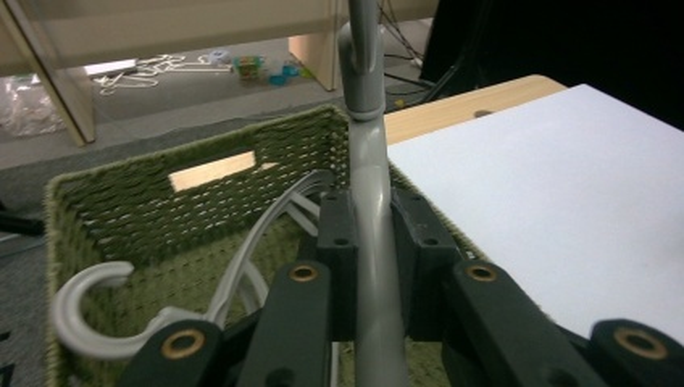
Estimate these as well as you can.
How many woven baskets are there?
One woven basket
Give me the range from the camera to the surface at (316, 70). Answer in meters. Leave out the unit.
1.863
What's the depth to the surface at (139, 284) in meters? Leave out the unit.
0.328
For the surface at (518, 162) and the surface at (400, 94), whose distance to the camera is larger?
surface at (400, 94)
How far from the camera would you say the basket near (121, 212) is in meters? Leave out the unit.
0.306
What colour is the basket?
The basket is olive green.
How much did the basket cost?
Can't tell from the photo
